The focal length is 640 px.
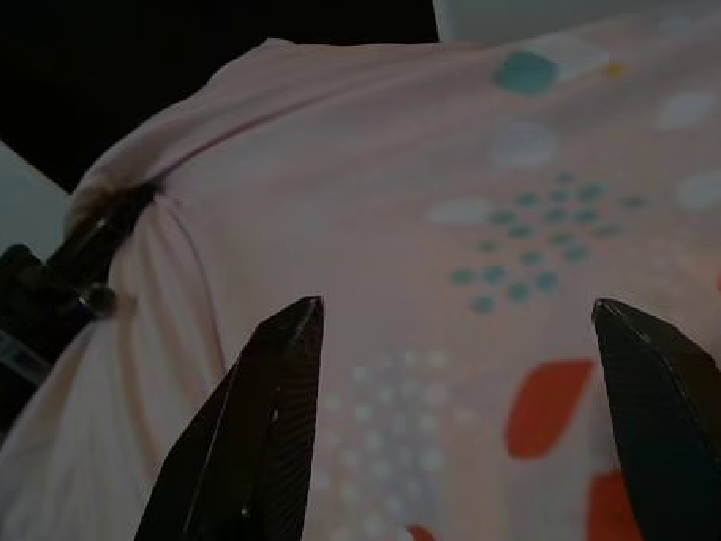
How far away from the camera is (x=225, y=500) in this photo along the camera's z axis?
0.07 metres

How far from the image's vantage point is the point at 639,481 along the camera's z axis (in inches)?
3.55

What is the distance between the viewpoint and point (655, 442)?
0.09 meters

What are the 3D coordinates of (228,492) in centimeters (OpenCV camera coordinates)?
(-1.5, 2.5, 7.4)

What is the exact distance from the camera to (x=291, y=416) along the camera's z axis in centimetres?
9.0

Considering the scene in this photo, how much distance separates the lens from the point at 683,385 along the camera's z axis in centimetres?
8.0

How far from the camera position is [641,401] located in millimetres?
90

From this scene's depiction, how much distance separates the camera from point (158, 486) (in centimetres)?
7.7

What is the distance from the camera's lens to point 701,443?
2.93 inches

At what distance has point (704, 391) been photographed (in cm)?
7.9

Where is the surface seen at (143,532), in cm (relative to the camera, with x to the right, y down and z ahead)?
(-2.3, 2.8, 7.2)
